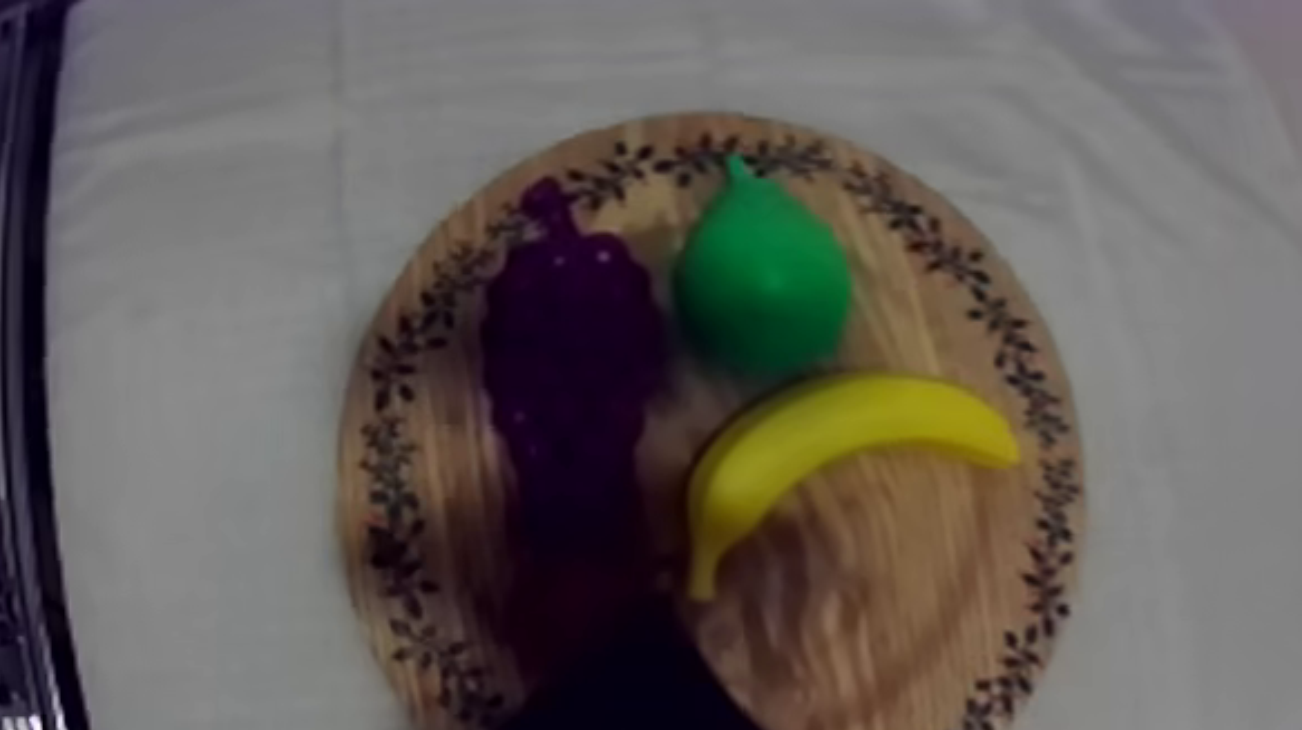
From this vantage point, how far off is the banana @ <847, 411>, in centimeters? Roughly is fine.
The camera is 31cm from the banana @ <847, 411>.
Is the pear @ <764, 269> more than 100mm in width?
No.
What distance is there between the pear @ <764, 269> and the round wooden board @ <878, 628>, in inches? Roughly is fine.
Around 6in, point to point.
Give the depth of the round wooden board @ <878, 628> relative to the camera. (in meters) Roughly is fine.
Around 0.33m.
